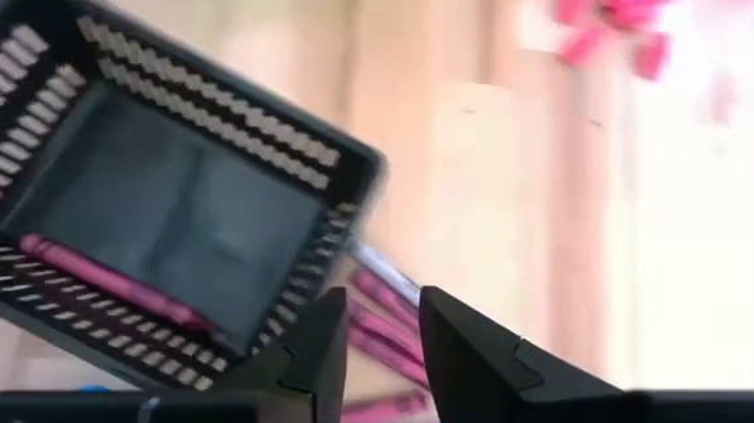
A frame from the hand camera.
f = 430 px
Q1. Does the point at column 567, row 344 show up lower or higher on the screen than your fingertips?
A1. lower

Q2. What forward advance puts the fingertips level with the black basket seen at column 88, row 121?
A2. 111 millimetres

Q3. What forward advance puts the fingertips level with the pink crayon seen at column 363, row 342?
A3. 72 millimetres

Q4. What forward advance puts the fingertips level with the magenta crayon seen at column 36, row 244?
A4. 75 millimetres

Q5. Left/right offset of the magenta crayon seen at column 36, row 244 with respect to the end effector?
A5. left by 149 millimetres

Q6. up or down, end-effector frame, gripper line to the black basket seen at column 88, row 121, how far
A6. up by 33 millimetres

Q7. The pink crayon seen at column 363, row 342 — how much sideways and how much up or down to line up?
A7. left by 4 millimetres, down by 63 millimetres

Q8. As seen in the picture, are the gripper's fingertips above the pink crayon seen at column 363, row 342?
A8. yes

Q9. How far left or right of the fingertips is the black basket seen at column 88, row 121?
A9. left by 135 millimetres

